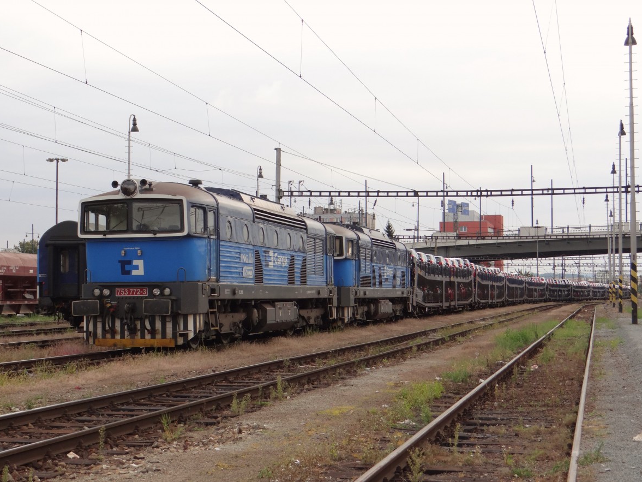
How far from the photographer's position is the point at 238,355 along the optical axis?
17.3 m

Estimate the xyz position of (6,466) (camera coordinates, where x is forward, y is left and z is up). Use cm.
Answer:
(692, 301, -216)

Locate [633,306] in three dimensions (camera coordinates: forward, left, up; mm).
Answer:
(31089, -13438, -2820)

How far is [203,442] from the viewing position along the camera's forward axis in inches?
339

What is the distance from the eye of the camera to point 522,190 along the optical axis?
1849 inches

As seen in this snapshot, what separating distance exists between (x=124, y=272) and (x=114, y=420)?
7.51 m

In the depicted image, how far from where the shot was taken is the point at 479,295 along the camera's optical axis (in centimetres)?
5246

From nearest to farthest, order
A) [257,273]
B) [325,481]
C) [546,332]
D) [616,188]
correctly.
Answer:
[325,481] → [257,273] → [546,332] → [616,188]

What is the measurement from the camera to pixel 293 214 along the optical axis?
2281 centimetres

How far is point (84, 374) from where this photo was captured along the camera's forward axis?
13.7m

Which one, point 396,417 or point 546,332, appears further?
point 546,332

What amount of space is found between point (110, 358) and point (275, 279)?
19.1 ft

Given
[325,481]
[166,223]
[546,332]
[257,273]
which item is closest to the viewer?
[325,481]

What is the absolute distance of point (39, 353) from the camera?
17190 millimetres

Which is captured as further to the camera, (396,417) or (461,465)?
(396,417)

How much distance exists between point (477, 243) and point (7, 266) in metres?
55.9

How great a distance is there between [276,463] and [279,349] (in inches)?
463

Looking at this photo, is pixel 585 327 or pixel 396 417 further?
pixel 585 327

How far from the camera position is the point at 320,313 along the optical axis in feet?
82.7

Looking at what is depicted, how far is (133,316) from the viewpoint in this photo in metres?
16.2

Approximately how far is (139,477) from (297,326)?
16.1 m

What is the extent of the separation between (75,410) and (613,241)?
5465 cm

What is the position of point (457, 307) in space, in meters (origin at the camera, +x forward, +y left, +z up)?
(46.34, -8.75, -4.24)
